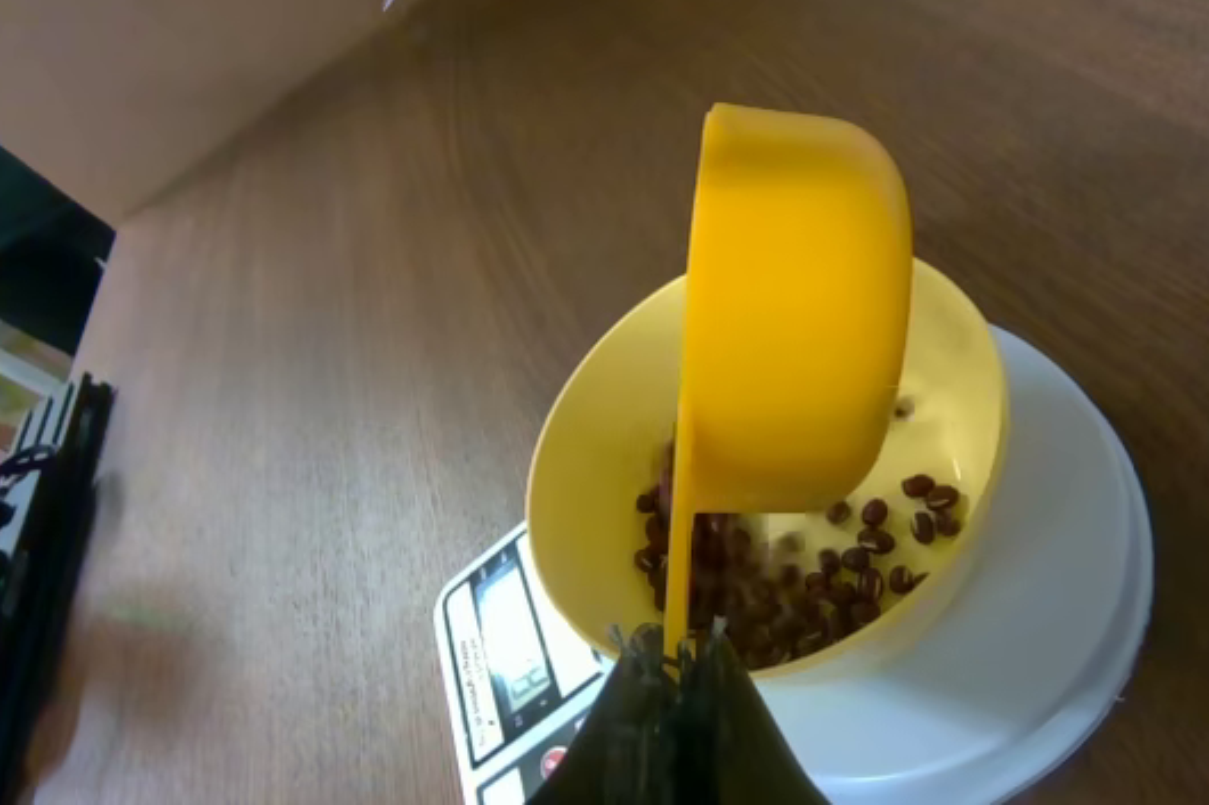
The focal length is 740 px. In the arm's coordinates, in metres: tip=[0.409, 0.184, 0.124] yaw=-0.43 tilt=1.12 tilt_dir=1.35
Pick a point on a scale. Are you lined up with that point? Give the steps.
Scale: pixel (947, 728)
Spot straight below the gripper: (859, 792)
Error right in the picture ≈ 0.021 m
Error up in the picture ≈ 0.011 m
Picture right, in the arm's axes = (cos(yaw), sin(yaw)) = (cos(-0.43), sin(-0.43)) = (0.909, -0.417)
Picture up, in the arm's axes = (-sin(yaw), cos(yaw)) = (0.417, 0.909)
Move = error right × picture right + error up × picture up = 0.021 × (0.909, -0.417) + 0.011 × (0.417, 0.909) = (0.024, 0.001) m
Goal = tip + move = (0.409, 0.184) + (0.024, 0.001) = (0.433, 0.185) m
Length of the move = √(0.024² + 0.001²) = 0.024 m
Lined up (within 0.02 m)? 0.024 ≥ 0.02, so no
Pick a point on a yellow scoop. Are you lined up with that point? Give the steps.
Yellow scoop: pixel (799, 270)
Spot straight below the gripper: (859, 792)
Error right in the picture ≈ 0.023 m (as if seen from straight overhead; perspective puts the point's pixel left of the landing spot)
Error up in the picture ≈ 0.051 m
Picture right, in the arm's axes = (cos(yaw), sin(yaw)) = (cos(-0.43), sin(-0.43)) = (0.909, -0.417)
Picture up, in the arm's axes = (-sin(yaw), cos(yaw)) = (0.417, 0.909)
Move = error right × picture right + error up × picture up = 0.023 × (0.909, -0.417) + 0.051 × (0.417, 0.909) = (0.042, 0.037) m
Goal = tip + move = (0.409, 0.184) + (0.042, 0.037) = (0.451, 0.221) m
Length of the move = √(0.042² + 0.037²) = 0.056 m
Lined up (within 0.02 m)? 0.056 ≥ 0.02, so no
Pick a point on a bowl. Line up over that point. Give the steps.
Bowl: pixel (612, 416)
Spot straight below the gripper: (859, 792)
Error right in the picture ≈ -0.054 m
Error up in the picture ≈ 0.098 m
Picture right, in the arm's axes = (cos(yaw), sin(yaw)) = (cos(-0.43), sin(-0.43)) = (0.909, -0.417)
Picture up, in the arm's axes = (-sin(yaw), cos(yaw)) = (0.417, 0.909)
Move = error right × picture right + error up × picture up = -0.054 × (0.909, -0.417) + 0.098 × (0.417, 0.909) = (-0.008, 0.112) m
Goal = tip + move = (0.409, 0.184) + (-0.008, 0.112) = (0.401, 0.296) m
Length of the move = √((-0.008)² + 0.112²) = 0.112 m
Already lined up (within 0.02 m)? 0.112 ≥ 0.02, so no
